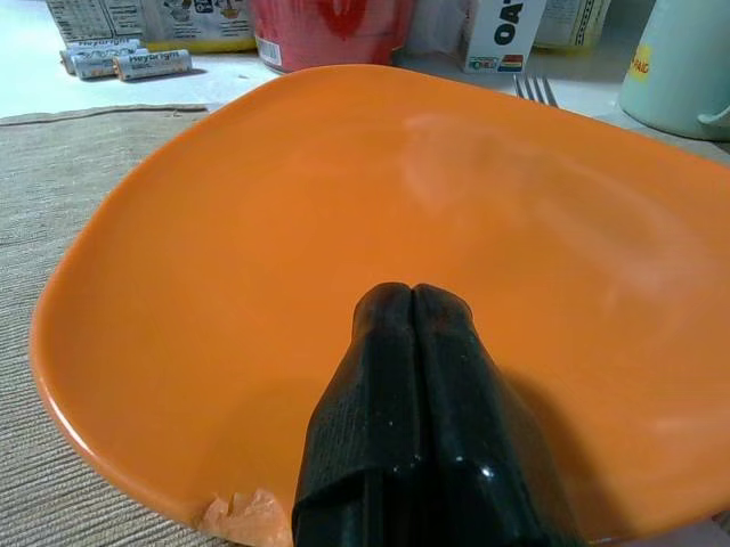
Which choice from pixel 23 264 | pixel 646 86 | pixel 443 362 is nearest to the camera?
pixel 443 362

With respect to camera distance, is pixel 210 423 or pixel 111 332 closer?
pixel 210 423

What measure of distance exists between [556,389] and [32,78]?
0.342 metres

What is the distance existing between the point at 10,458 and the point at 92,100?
0.761 ft

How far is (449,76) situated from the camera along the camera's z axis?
1.074 feet

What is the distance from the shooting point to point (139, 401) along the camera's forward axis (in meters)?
0.108

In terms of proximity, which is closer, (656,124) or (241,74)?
(656,124)

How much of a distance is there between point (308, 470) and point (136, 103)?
26.9 cm

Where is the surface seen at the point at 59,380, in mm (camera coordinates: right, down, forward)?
(-74, 26, 110)

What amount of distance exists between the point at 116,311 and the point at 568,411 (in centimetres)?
12.2

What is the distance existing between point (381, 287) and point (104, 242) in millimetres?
106

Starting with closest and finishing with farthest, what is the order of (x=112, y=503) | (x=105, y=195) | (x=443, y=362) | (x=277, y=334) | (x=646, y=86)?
(x=443, y=362)
(x=112, y=503)
(x=277, y=334)
(x=105, y=195)
(x=646, y=86)

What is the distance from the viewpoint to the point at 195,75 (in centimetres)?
30.4

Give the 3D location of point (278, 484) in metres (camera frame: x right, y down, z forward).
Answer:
(-0.018, 0.042, 0.092)

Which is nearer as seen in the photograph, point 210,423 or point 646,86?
point 210,423

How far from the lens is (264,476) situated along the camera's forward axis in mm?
93

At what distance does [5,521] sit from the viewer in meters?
0.091

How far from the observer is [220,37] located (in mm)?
338

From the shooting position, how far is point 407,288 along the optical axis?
0.098m

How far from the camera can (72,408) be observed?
10.5cm

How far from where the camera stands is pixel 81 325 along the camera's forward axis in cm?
12.4

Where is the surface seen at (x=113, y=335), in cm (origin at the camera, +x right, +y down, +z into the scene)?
(-6.9, 1.7, 12.3)
